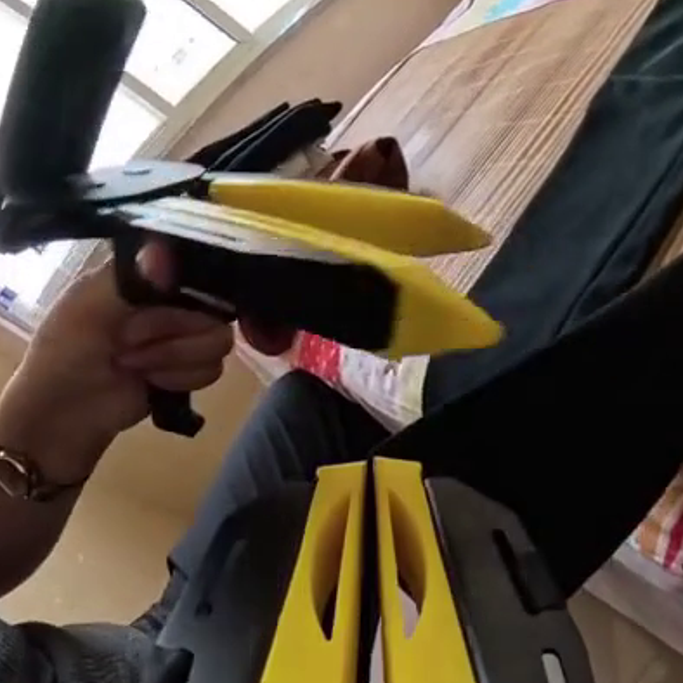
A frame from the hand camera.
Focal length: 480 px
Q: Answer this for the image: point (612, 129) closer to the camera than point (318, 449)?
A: Yes.
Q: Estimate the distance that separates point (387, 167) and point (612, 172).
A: 0.325 m.
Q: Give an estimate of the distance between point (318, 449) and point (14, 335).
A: 1.540 m.
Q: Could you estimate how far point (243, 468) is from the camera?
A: 0.553 m.
